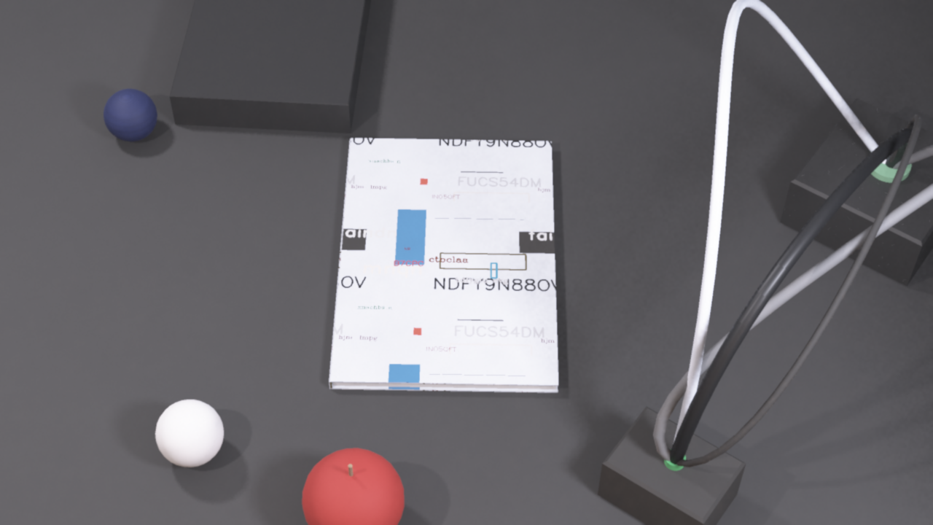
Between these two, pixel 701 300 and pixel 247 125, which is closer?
pixel 701 300

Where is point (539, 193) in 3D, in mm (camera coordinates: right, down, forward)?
(54, -51, 1116)

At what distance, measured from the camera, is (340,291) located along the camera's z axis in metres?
1.06

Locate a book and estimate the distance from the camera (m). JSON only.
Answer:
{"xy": [447, 267], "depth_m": 1.071}

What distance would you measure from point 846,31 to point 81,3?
0.63 metres

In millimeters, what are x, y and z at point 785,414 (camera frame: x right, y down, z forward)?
(211, 101, 1007)

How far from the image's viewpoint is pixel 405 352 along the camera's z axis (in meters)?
1.02

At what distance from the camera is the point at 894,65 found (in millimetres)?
1218

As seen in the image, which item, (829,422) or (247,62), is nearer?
(829,422)

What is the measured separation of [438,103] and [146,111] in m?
0.22

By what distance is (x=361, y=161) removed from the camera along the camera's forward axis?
1135mm

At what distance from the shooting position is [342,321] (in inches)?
40.96

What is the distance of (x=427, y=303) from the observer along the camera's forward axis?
1.05 meters

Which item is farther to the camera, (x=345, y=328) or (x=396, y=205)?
(x=396, y=205)

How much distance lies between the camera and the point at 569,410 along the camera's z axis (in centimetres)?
100.7

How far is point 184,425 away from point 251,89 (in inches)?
12.14

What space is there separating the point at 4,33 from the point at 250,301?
1.158ft

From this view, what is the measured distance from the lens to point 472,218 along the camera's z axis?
1.10 m
